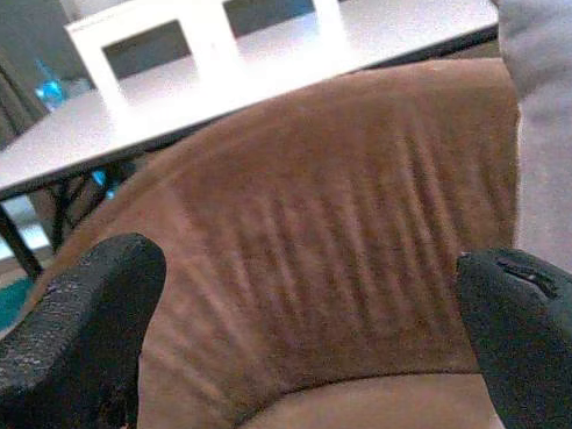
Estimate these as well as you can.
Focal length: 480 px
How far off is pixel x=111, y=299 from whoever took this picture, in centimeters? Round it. roughly 7 cm
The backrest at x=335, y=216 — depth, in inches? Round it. roughly 23 in
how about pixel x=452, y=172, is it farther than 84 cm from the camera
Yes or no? no
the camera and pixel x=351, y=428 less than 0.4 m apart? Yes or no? no
